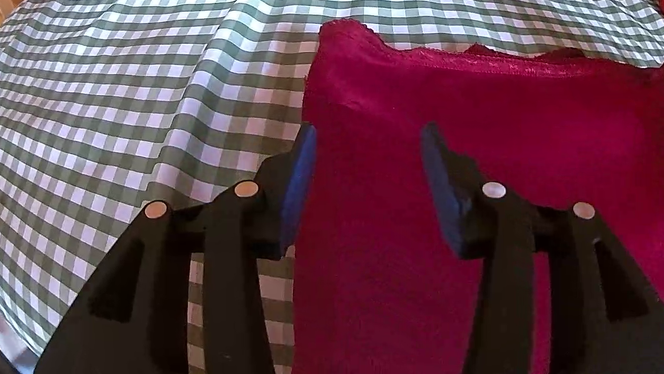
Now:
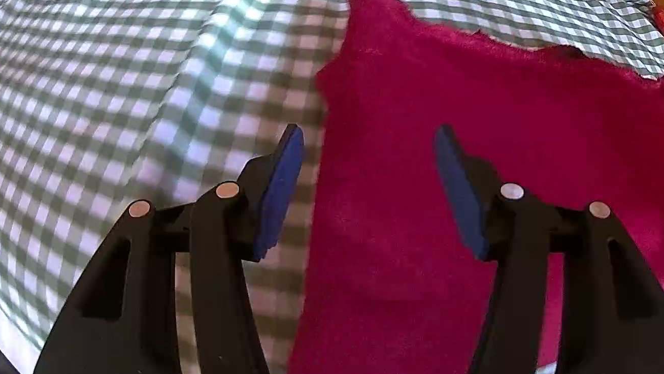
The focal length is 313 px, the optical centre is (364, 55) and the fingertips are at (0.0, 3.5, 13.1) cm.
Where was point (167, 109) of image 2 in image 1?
[168, 150]
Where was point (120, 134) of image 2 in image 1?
[126, 176]
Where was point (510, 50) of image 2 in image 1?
[510, 60]
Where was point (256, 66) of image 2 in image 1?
[252, 100]
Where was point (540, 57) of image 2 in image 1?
[539, 64]
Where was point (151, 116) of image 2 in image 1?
[154, 157]
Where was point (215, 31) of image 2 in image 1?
[210, 66]
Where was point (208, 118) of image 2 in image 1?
[208, 157]
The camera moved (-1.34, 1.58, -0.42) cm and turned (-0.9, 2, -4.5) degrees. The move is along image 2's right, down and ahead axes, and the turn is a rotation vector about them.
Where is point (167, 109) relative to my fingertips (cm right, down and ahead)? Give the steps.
Same point in image 1: (168, 150)
Lens distortion: too large to triangulate
Depth: about 17.6 cm
Right of the camera: about -13.1 cm
Down from the camera: about 3.6 cm
Offset = (right, down, depth) - fingertips = (-13.1, 3.6, 17.6) - (0.0, 3.5, 13.1) = (-13.1, 0.1, 4.5) cm
Between the fingers? no
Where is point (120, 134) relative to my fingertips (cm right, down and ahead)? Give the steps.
Same point in image 1: (126, 176)
Lens distortion: too large to triangulate
Depth: about 17.6 cm
Right of the camera: about -18.3 cm
Down from the camera: about 5.9 cm
Offset = (right, down, depth) - fingertips = (-18.3, 5.9, 17.6) - (0.0, 3.5, 13.1) = (-18.3, 2.4, 4.5) cm
Between the fingers? no
